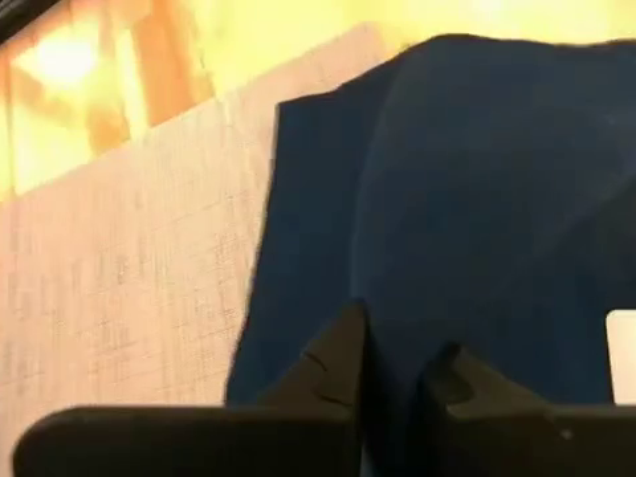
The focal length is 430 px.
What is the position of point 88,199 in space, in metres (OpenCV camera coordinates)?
(-0.182, -0.031, 0.339)

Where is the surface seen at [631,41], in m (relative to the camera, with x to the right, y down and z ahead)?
(0.158, -0.099, 0.213)

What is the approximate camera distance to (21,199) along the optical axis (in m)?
0.372

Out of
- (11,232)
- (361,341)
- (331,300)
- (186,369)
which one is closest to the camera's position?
(361,341)

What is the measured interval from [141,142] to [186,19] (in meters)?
0.110

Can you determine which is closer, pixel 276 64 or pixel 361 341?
pixel 361 341

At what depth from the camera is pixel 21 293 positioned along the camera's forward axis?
341mm

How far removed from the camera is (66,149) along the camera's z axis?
1.198 feet

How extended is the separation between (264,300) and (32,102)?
32.6 centimetres

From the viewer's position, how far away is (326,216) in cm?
24.7

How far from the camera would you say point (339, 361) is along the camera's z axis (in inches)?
2.73

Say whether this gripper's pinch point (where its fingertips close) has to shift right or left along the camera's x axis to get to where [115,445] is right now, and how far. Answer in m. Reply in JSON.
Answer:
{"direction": "left", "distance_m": 0.028}

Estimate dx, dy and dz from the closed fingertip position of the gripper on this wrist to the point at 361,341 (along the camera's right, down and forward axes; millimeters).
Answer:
(-4, 0, -31)

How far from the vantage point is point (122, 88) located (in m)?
0.357

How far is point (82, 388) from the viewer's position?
0.292 metres

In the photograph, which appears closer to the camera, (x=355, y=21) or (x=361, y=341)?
(x=361, y=341)

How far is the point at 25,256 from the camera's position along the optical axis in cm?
35.1

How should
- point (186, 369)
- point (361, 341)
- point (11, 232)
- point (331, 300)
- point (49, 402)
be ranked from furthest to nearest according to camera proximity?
point (11, 232) → point (49, 402) → point (186, 369) → point (331, 300) → point (361, 341)

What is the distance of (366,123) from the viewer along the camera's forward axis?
0.247 meters

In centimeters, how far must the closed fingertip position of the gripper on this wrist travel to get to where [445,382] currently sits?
4.7

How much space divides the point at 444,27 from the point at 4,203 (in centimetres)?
38.8

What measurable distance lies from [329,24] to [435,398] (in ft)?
0.938

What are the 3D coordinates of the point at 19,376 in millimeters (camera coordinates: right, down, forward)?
(-222, 103, 318)

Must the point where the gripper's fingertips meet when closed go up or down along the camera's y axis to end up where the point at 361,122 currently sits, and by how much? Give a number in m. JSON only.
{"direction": "up", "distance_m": 0.087}

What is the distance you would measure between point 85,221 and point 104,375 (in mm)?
120

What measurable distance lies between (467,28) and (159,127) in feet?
0.741

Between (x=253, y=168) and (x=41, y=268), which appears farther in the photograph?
(x=41, y=268)
